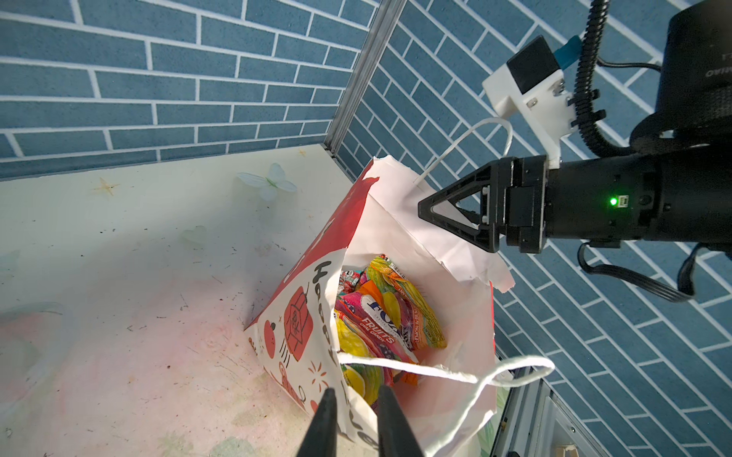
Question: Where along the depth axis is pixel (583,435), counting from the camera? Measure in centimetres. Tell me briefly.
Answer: Depth: 56.9 cm.

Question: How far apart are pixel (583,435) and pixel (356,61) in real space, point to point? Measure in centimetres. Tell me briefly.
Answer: Looks like 94.3 cm.

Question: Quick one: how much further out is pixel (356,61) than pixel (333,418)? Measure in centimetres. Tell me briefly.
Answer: Roughly 52.0 cm.

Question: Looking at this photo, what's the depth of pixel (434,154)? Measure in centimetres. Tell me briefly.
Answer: Around 58.4 cm.

